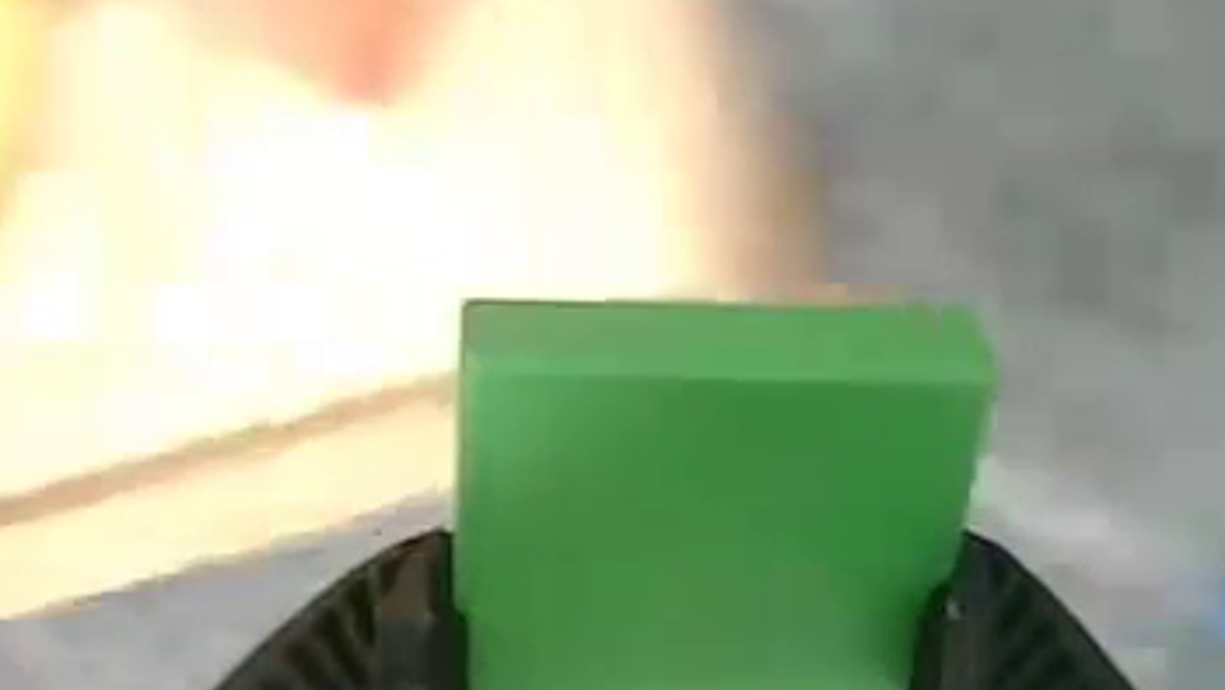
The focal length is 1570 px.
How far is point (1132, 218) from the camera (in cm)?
16.5
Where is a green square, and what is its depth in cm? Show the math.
Pixel: (719, 516)
Opposite edges: (456, 528), (960, 528)
Apparent size = 960 - 456 = 504 px
Physical size ~ 3.7 cm
Depth = focal length * physical size / apparent size = 1570 * 3.7 / 504 = 11.5 cm
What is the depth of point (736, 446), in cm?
11.1
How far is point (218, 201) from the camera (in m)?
0.165
